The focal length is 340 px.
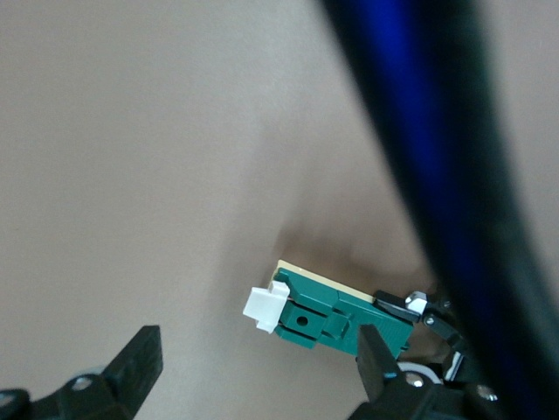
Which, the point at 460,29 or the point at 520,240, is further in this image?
the point at 520,240

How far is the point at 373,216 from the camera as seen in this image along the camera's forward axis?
281mm

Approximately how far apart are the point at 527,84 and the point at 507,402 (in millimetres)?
253

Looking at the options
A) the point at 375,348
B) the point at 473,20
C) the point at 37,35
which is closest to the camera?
the point at 375,348

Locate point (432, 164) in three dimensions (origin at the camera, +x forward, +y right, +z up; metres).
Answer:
(0.268, 0.120, 0.038)

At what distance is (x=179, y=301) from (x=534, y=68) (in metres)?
0.34

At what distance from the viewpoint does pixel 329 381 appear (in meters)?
0.31

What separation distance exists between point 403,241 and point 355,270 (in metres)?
0.05

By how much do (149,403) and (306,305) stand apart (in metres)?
0.20

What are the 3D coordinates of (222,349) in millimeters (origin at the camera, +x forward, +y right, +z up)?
(311, -55, -128)

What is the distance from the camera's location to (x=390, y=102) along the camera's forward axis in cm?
26.1

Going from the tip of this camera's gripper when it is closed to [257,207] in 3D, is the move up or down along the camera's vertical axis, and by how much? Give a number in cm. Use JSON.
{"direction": "up", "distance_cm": 6.3}

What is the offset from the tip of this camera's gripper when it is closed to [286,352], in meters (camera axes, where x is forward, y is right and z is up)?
(0.146, 0.016, -0.070)

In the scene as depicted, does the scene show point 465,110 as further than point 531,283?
No

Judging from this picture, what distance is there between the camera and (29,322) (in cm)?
31.7

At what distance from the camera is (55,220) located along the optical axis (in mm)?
299

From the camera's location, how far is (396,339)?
0.894 feet

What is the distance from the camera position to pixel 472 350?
0.28 metres

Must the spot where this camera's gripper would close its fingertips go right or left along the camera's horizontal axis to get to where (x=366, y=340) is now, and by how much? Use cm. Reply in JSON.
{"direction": "right", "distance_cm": 4.4}

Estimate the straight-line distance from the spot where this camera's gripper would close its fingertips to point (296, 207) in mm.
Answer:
136

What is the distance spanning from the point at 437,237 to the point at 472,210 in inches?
1.39

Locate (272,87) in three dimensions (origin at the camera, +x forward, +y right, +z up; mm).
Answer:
(265, -7, 98)

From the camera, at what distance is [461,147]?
0.866 feet

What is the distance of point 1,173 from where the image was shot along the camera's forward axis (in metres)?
0.30

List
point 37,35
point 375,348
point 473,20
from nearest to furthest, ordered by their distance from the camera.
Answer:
point 375,348 → point 473,20 → point 37,35

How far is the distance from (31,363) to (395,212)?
37.1 cm

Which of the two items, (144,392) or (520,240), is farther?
(520,240)
